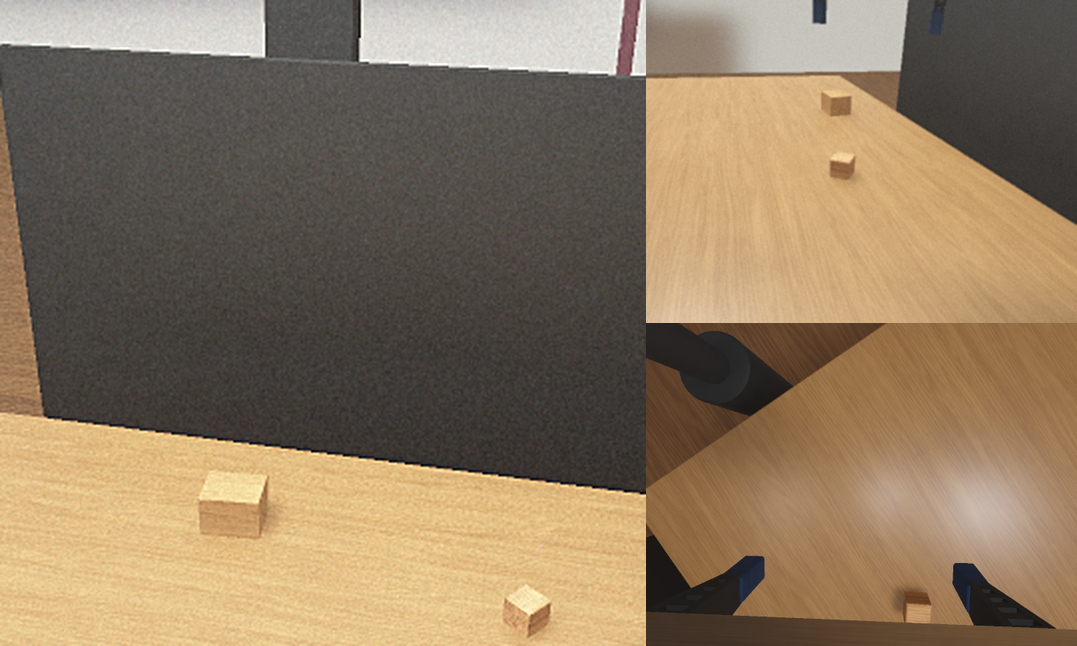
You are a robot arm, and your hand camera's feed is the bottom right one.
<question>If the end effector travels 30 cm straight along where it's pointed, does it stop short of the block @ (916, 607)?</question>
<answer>No.</answer>
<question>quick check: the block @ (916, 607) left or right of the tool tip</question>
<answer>My answer: right.</answer>
